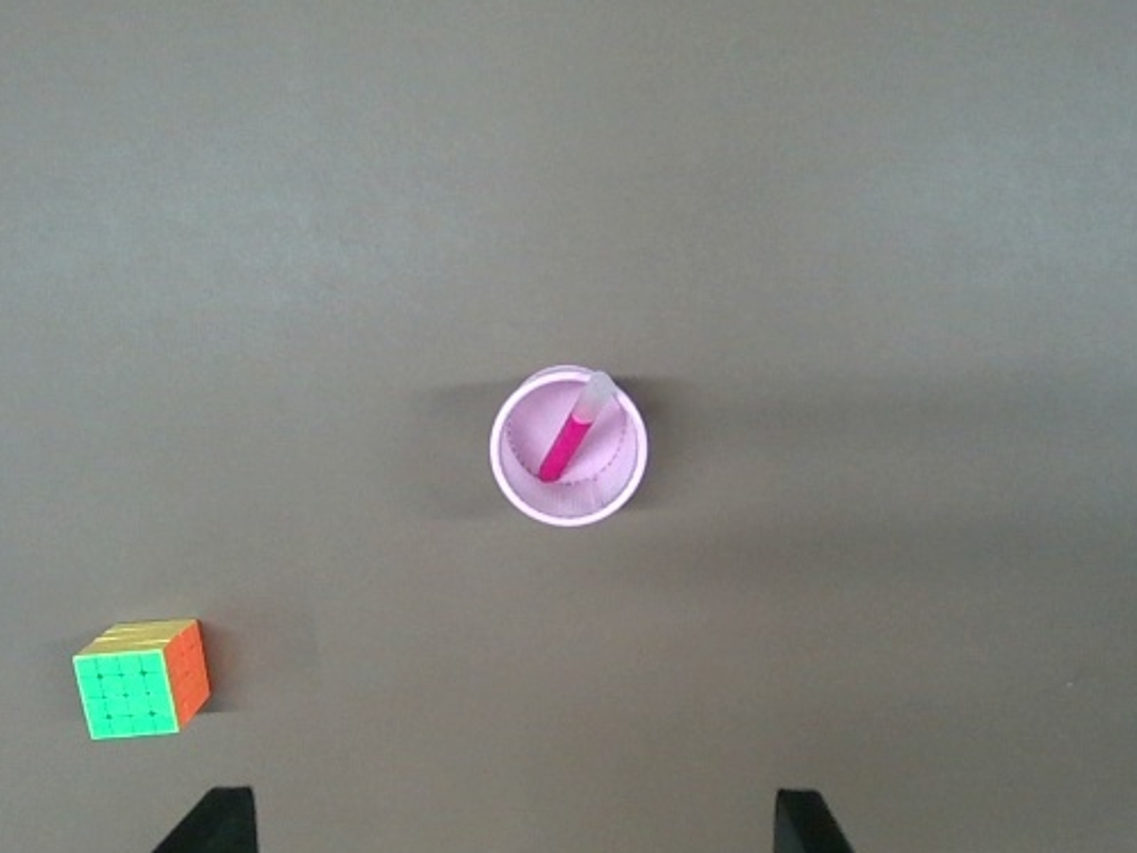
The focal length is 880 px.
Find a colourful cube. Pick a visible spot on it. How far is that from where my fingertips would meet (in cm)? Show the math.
Where the fingertips would meet: pixel (516, 843), depth ≈ 16.4 cm
Colourful cube: pixel (141, 677), depth ≈ 56.9 cm
Forward = object depth - fingertip depth = 56.9 - 16.4 = 40.5 cm
Right of the fingertips ≈ -27.0 cm
Down from the fingertips ≈ 4.6 cm
Distance = √(forward² + right² + down²) = √(40.5² + (-27.0)² + 4.6²) = 48.9 cm
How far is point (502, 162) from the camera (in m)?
0.559
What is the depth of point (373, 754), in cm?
64.8
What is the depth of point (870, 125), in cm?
55.9
